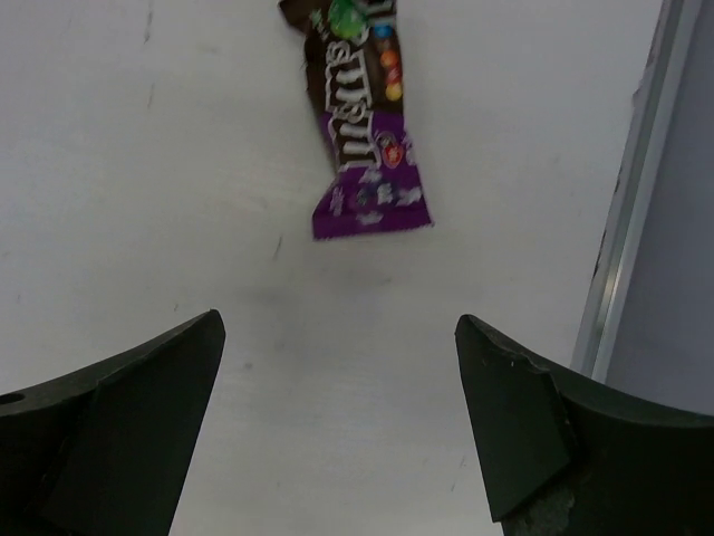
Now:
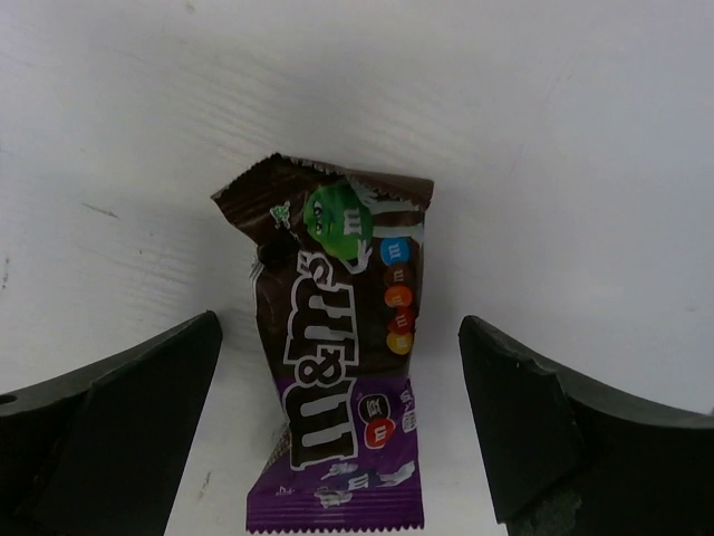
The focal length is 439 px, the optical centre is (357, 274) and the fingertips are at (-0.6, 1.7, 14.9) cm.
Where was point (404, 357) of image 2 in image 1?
[399, 101]
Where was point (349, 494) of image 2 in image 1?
[381, 214]
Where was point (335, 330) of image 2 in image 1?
[354, 90]
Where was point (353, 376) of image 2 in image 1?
[370, 110]
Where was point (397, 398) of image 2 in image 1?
[400, 135]
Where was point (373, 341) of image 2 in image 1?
[378, 88]
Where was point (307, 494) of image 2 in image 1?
[352, 212]
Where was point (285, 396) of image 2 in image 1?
[329, 124]
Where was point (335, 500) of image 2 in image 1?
[372, 220]
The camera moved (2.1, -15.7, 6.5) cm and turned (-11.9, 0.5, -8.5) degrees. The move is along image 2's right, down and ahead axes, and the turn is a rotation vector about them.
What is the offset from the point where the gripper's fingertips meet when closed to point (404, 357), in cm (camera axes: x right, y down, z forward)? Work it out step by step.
Match in image 1: (399, 101)
Lens distortion: small
With the camera's turn undone = (399, 101) rotated by (11.9, -0.5, 8.5) degrees = (435, -6)
Disparity in y = -6 − 357 = -363 px
Pixels from centre = -6 − 274 = -280 px
Depth = (focal length × move down − pixels from centre × move ahead) / disparity = (439 × (-15.7) − (-280) × 6.5) / (-363) = (-6892.3 − (-1820)) / (-363) = -5072.3 / (-363) = 14.0 cm
Right of the camera = (x − centre x) × depth / focal length = (404 − 357) × 14.0 / 439 = 1.5 cm
Down from the camera = (y − centre y) × depth / focal length = (357 − 274) × 14.0 / 439 = 2.6 cm
Offset = (right, down, depth) − fingertips = (1.5, 2.6, 14.0) − (-0.6, 1.7, 14.9) = (2.1, 0.9, -0.9) cm
Would the fingertips close on that exact spot? maybe
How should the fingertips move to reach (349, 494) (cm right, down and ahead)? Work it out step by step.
Match in image 1: (381, 214)
Lens distortion: small
With the camera's turn undone = (381, 214) rotated by (11.9, -0.5, 8.5) degrees = (394, 122)
Disparity in y = 122 − 494 = -372 px
Pixels from centre = 122 − 274 = -152 px
Depth = (focal length × move down − pixels from centre × move ahead) / disparity = (439 × (-15.7) − (-152) × 6.5) / (-372) = (-6892.3 − (-988)) / (-372) = -5904.3 / (-372) = 15.9 cm
Right of the camera = (x − centre x) × depth / focal length = (349 − 357) × 15.9 / 439 = -0.3 cm
Down from the camera = (y − centre y) × depth / focal length = (494 − 274) × 15.9 / 439 = 8.0 cm
Offset = (right, down, depth) − fingertips = (-0.3, 8.0, 15.9) − (-0.6, 1.7, 14.9) = (0.3, 6.3, 1.0) cm
Would the fingertips close on that exact spot? no
